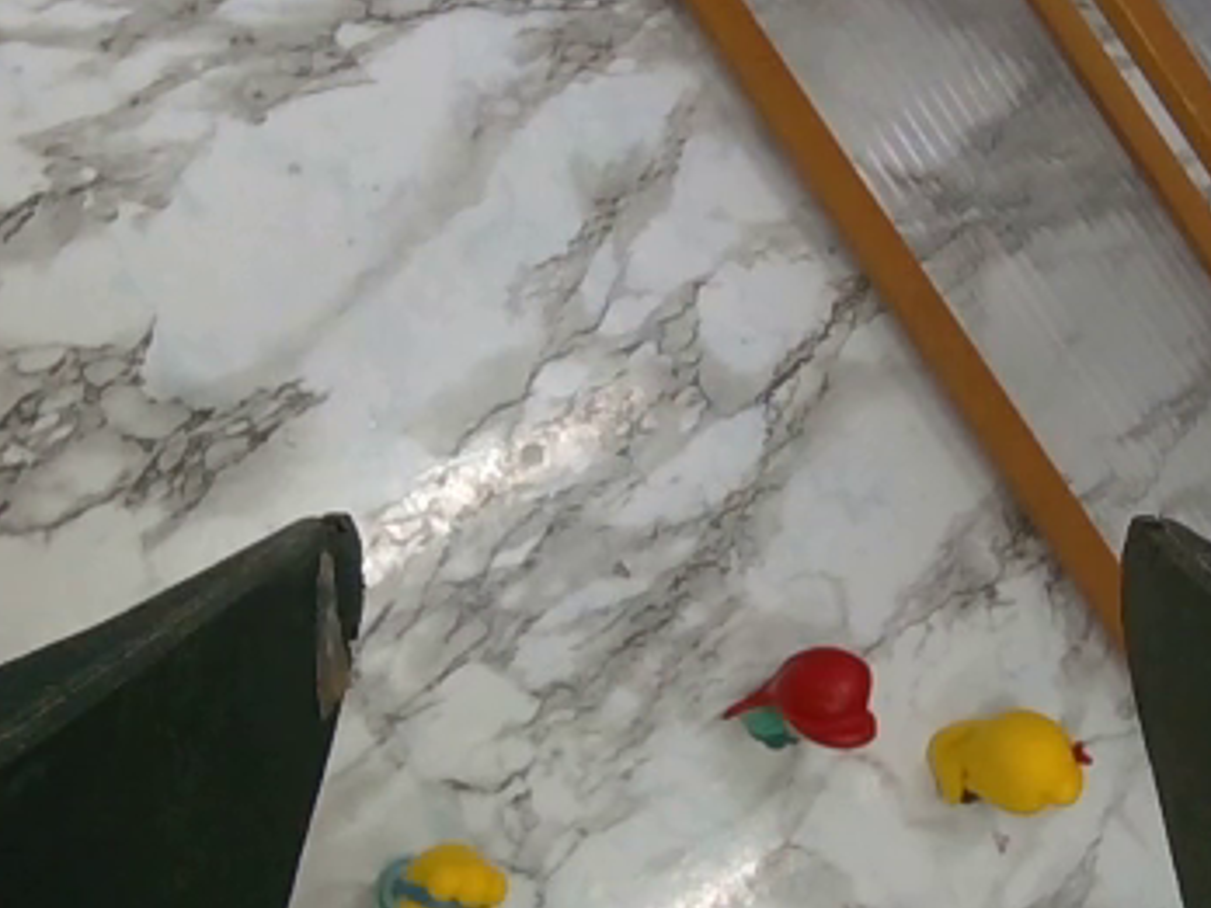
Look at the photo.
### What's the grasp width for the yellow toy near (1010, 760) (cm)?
3.3 centimetres

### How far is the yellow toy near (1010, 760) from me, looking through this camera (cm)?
48.3 centimetres

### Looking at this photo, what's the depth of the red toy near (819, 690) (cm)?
45.9 centimetres

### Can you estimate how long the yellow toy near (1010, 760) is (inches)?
2.4 inches

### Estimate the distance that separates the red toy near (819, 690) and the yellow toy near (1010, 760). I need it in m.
0.079 metres

